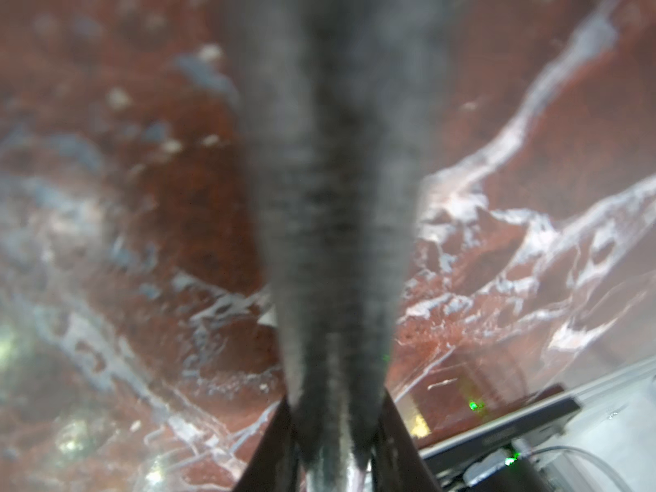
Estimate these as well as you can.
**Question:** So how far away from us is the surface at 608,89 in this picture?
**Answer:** 6.7 centimetres.

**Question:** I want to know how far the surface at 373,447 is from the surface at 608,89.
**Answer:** 10.3 centimetres.

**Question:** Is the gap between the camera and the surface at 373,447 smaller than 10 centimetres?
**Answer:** Yes.

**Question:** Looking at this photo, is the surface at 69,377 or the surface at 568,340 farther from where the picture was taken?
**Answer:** The surface at 568,340.

